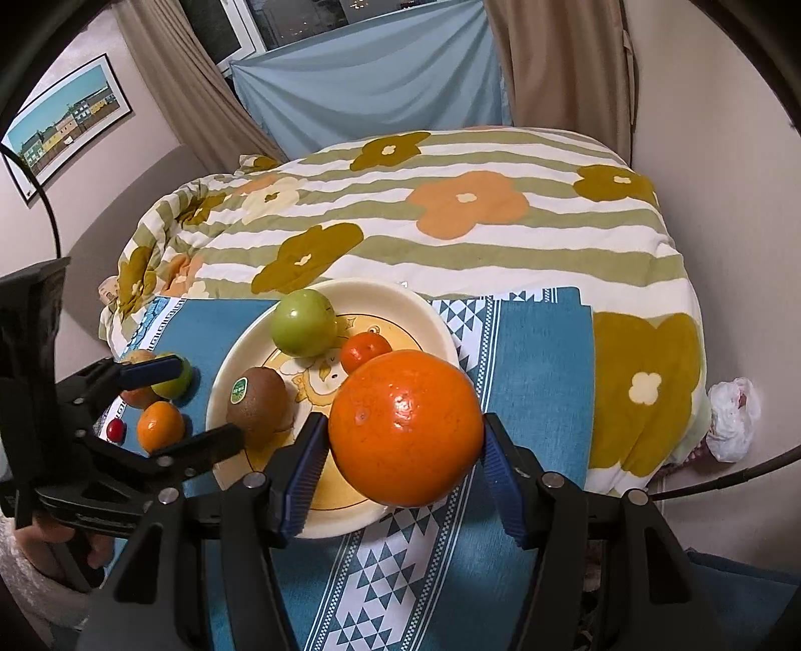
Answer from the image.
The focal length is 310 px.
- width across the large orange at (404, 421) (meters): 0.054
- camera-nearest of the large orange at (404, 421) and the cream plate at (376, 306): large orange
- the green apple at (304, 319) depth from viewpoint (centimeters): 21.8
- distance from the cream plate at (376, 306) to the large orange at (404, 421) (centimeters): 16.6
